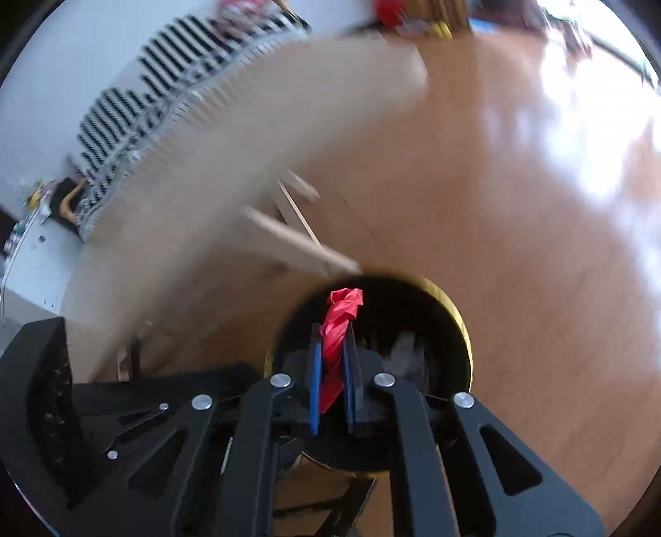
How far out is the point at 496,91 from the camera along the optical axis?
696mm

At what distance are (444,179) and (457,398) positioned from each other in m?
0.693

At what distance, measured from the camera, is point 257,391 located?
0.070 meters

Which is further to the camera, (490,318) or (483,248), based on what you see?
(483,248)

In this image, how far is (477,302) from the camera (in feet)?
1.569

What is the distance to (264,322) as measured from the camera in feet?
1.838

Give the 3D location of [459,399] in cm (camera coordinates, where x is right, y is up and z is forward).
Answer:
(3.9, -3.9, 6.4)

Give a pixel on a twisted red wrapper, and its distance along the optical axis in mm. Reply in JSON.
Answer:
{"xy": [341, 326], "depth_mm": 113}

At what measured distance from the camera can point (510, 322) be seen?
1.406 feet

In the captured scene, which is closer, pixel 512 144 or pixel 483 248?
pixel 483 248

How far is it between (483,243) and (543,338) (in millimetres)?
264

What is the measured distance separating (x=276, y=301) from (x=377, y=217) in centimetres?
34.3

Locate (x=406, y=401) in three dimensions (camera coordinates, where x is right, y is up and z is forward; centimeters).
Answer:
(2.2, -3.9, 6.6)

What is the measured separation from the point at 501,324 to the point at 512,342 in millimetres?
48

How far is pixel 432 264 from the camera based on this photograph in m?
0.554

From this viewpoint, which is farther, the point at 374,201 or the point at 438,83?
the point at 438,83

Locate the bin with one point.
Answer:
(455, 314)

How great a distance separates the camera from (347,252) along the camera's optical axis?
655 millimetres

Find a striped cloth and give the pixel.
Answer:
[136, 112]

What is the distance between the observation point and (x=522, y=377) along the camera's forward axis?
36.5cm
